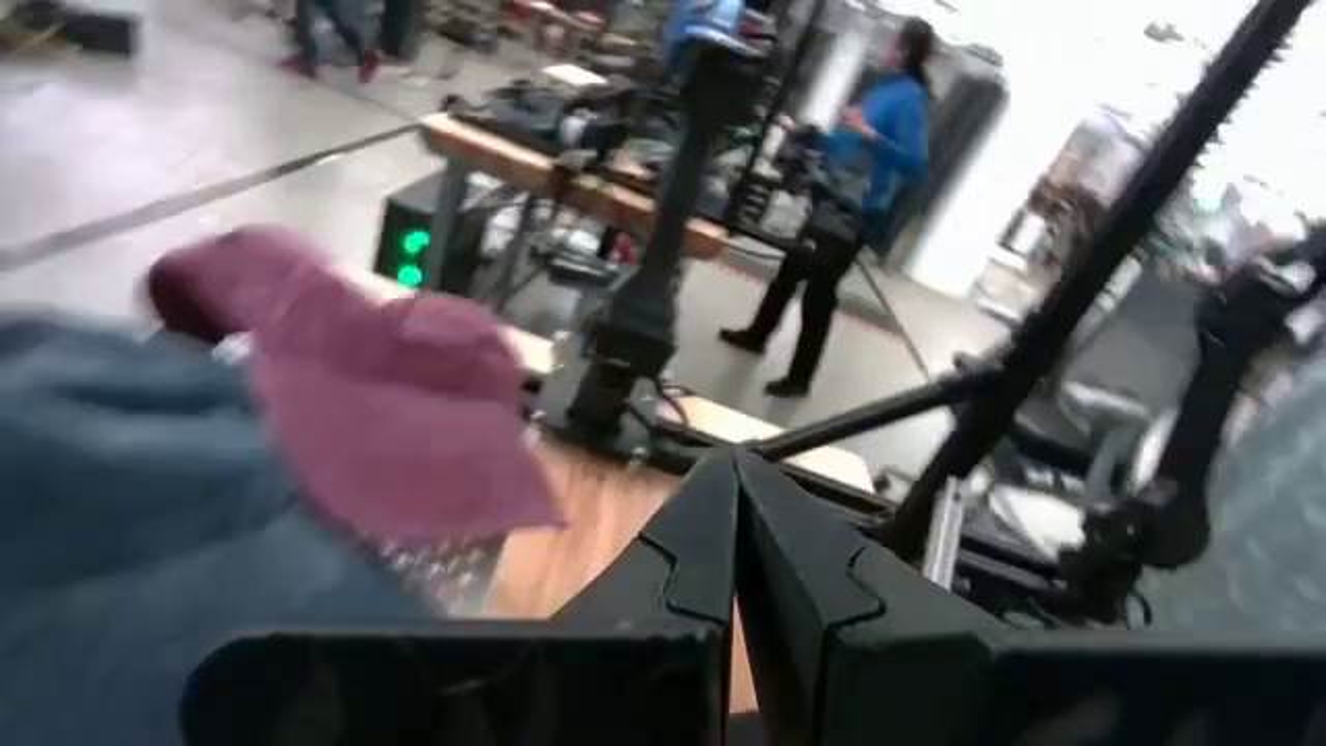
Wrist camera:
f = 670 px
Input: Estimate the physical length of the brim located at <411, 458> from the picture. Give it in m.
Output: 0.123 metres
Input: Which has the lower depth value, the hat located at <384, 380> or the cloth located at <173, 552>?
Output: the cloth
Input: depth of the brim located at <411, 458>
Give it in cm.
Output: 29.5 centimetres
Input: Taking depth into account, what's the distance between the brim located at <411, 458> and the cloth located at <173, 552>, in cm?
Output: 9.5 centimetres
